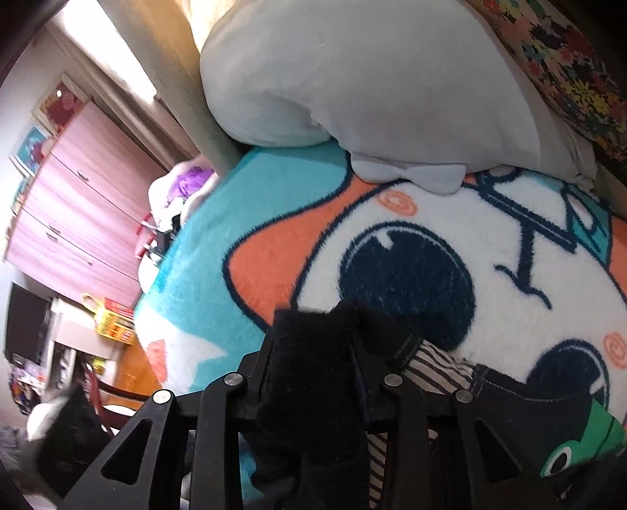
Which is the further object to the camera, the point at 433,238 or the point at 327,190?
the point at 327,190

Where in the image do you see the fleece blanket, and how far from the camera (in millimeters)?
[251,220], 234 millimeters

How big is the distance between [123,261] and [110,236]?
21.4cm

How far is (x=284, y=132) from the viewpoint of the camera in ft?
0.744

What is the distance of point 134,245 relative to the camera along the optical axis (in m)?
1.375

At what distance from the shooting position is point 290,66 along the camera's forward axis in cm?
13.5

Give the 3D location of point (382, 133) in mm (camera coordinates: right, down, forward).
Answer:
(56, -106, 161)

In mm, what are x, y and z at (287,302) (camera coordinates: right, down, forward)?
(-18, 24, 180)

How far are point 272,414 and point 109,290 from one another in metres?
1.943

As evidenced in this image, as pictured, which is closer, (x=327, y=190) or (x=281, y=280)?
(x=281, y=280)

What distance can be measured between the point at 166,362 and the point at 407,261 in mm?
249

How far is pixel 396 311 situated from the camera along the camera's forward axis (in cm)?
14.9

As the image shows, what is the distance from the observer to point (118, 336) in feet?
4.394

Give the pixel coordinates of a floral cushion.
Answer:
(568, 71)

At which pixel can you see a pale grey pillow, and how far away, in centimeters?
(353,79), 12.4 centimeters

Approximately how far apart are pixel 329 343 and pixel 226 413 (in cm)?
5.4

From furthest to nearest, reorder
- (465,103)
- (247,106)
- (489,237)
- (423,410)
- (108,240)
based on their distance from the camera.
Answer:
(108,240) > (247,106) > (489,237) > (465,103) > (423,410)

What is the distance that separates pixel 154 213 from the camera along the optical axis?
871 mm

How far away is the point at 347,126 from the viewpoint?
6.72 inches

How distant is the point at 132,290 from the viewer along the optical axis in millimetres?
1474
